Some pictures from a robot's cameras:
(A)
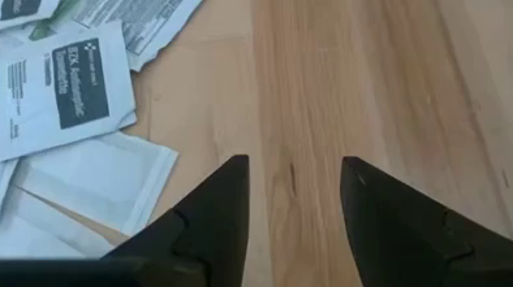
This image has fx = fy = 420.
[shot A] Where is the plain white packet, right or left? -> left
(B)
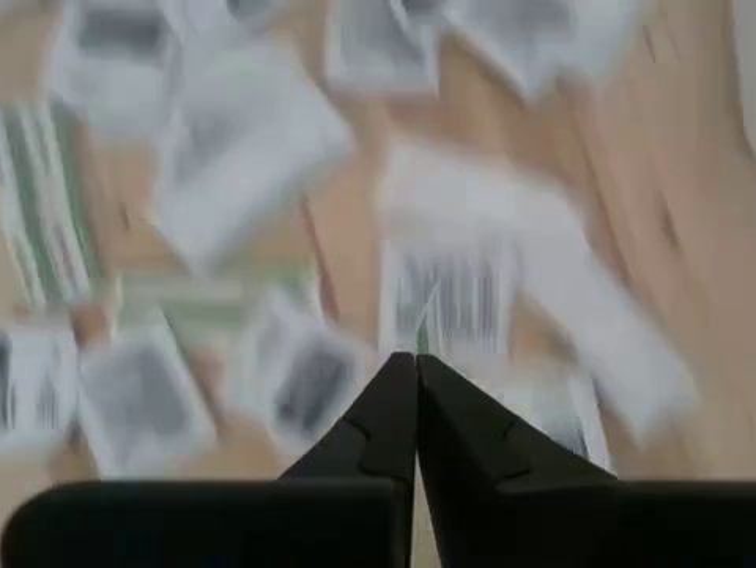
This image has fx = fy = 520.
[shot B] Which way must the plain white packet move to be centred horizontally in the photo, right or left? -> right
